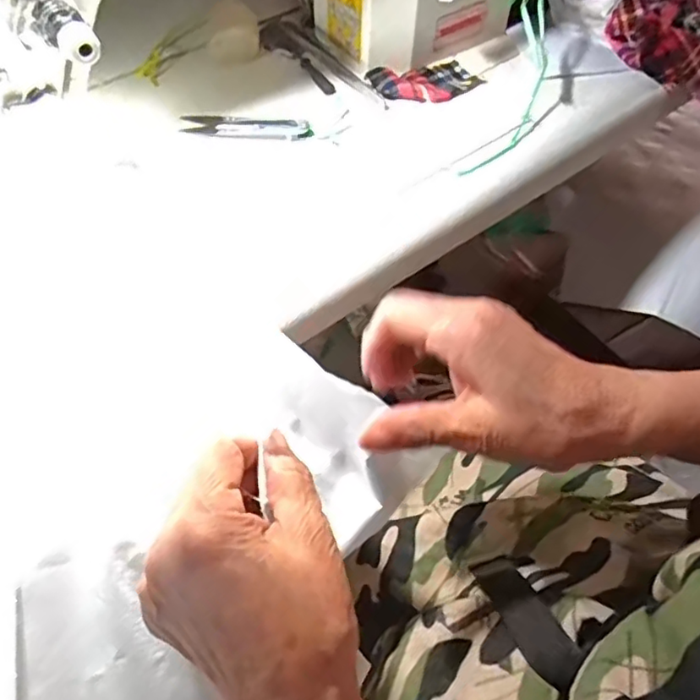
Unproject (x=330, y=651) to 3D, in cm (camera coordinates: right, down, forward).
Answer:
(-0.7, 10.6, 21.4)

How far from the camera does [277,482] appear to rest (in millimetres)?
257

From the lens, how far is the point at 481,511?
16.47 inches

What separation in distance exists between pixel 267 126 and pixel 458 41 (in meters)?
0.180

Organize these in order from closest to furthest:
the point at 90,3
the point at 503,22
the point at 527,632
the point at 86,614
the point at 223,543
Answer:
the point at 223,543 < the point at 86,614 < the point at 527,632 < the point at 90,3 < the point at 503,22

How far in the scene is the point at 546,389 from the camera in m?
0.274

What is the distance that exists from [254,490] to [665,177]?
0.603 m

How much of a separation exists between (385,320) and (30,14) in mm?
240

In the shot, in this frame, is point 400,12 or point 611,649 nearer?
point 611,649

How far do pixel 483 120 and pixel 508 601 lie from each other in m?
0.346

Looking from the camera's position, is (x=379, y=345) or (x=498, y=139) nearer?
(x=379, y=345)

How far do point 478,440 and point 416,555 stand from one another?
0.178 meters

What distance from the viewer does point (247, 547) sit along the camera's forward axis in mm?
219

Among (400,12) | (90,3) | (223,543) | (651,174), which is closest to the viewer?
(223,543)

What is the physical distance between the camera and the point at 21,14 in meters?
0.311

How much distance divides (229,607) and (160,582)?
2.9cm

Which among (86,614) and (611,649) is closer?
(611,649)

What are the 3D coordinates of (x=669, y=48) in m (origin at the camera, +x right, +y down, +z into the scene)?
(0.252, -0.238, 0.480)

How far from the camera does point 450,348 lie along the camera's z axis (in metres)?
0.281

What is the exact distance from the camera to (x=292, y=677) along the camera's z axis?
20.9 cm

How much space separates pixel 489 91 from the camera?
0.485 metres

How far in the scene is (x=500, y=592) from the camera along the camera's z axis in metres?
0.329

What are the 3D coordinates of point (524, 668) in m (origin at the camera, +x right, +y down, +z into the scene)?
(0.082, 0.149, 0.284)
